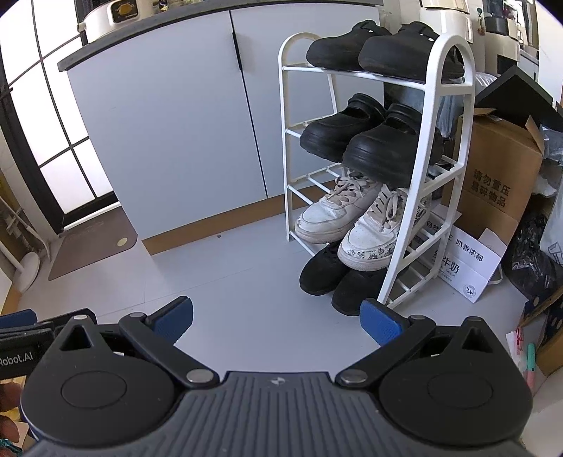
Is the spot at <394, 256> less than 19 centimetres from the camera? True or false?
False
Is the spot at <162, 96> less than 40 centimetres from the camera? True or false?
False
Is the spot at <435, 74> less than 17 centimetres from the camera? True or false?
False
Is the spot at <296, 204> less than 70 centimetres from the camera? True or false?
False
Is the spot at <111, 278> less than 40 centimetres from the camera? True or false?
False
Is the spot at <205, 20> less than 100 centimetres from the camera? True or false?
True
